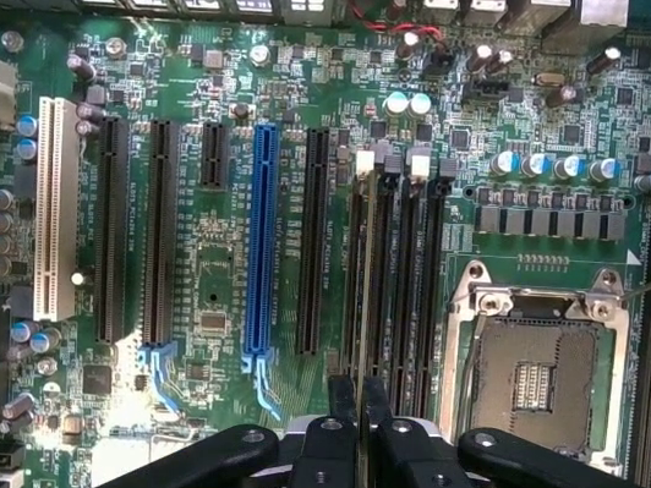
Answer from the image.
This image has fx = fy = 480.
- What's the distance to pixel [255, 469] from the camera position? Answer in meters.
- ~0.09 m
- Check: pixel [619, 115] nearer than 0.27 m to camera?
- Yes
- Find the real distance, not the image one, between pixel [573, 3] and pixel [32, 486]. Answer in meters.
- ~0.28 m
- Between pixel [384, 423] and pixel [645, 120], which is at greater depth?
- Pixel [645, 120]
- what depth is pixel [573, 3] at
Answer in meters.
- ~0.17 m
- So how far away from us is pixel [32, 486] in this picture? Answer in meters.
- ~0.19 m
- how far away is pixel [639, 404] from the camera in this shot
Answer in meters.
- ~0.20 m
